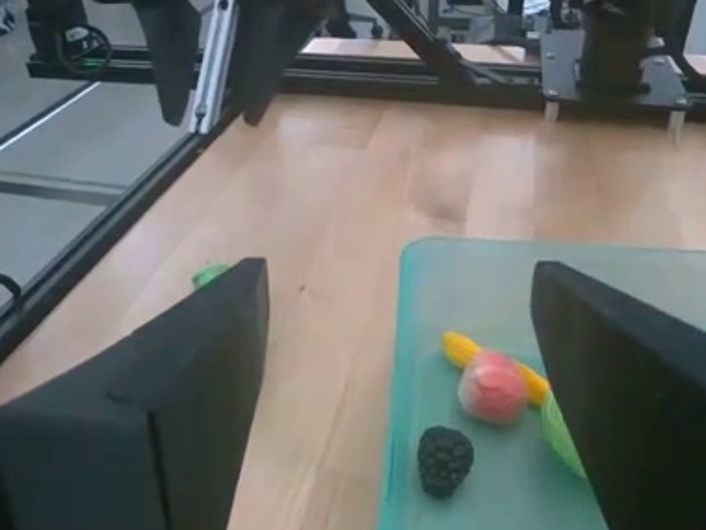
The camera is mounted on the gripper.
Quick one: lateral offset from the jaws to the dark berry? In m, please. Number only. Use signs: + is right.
0.034
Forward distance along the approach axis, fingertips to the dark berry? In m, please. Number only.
0.102
